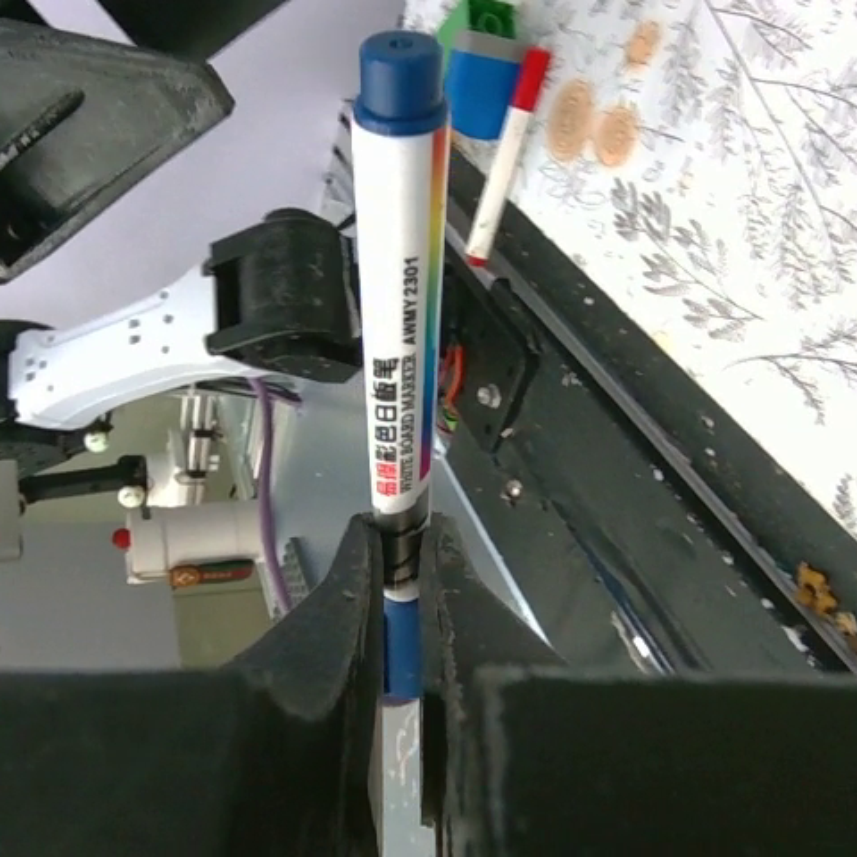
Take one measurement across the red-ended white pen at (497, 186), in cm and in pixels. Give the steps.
Actual size ≈ 12.2 cm
Edges: (473, 265), (540, 48)
Size in pixels = √((540 - 473)² + (265 - 48)²) = 227 px
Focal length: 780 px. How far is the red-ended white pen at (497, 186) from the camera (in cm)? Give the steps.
Distance = focal length · actual size / size in pixels = 780 · 12.2 / 227 = 41.9 cm
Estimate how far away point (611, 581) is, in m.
0.358
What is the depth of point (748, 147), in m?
0.288
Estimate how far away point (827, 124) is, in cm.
25.9
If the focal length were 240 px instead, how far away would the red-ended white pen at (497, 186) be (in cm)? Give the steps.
Distance = focal length · actual size / size in pixels = 240 · 12.2 / 227 = 12.9 cm
